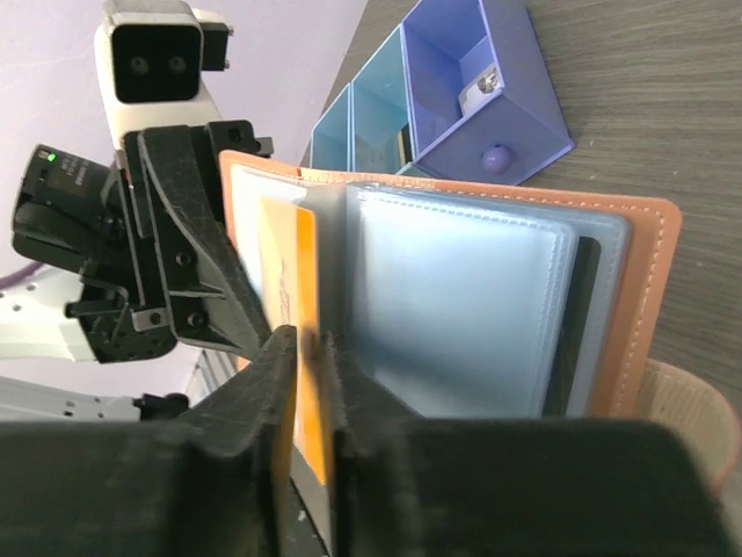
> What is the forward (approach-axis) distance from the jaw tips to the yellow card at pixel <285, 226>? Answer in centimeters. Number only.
2.5
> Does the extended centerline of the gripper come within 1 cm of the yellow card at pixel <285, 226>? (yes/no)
no
